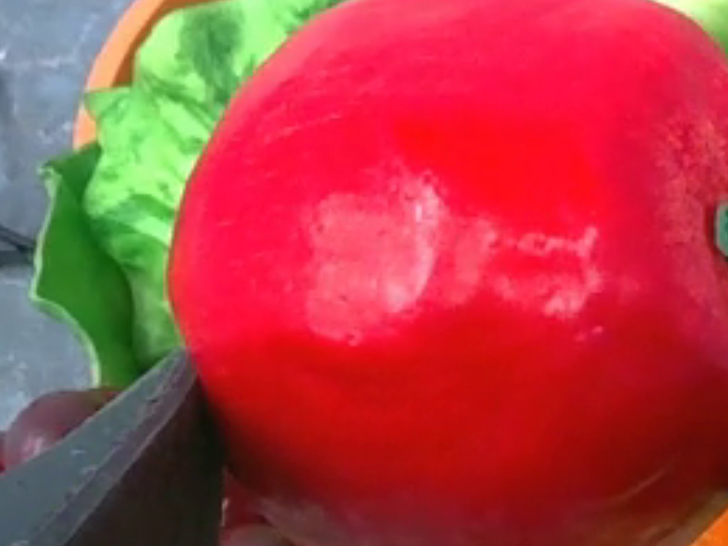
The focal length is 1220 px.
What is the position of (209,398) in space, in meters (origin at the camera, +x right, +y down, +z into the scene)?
(-0.016, 0.013, 0.132)

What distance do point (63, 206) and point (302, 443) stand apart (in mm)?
173

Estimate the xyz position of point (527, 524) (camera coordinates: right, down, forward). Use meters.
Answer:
(0.016, 0.025, 0.119)

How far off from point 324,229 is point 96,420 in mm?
29

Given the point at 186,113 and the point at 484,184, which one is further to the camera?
the point at 186,113

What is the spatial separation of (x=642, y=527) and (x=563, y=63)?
0.158 ft

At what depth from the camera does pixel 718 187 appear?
0.123 m

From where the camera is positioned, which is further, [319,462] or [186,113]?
[186,113]

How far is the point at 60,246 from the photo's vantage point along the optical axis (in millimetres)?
274

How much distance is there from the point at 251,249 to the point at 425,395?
0.076 feet

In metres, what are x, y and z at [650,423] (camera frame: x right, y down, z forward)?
(0.028, 0.015, 0.116)

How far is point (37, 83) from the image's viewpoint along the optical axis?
58.5 centimetres

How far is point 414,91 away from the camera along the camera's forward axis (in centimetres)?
11.9

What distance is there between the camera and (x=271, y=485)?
130 millimetres

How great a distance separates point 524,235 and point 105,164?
0.183m

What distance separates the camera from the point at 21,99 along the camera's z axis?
22.93 inches

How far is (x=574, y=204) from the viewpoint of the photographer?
0.370 ft

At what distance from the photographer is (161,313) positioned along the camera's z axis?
278mm

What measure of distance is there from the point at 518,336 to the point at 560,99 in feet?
0.079

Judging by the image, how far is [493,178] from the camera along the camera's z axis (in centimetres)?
11.4
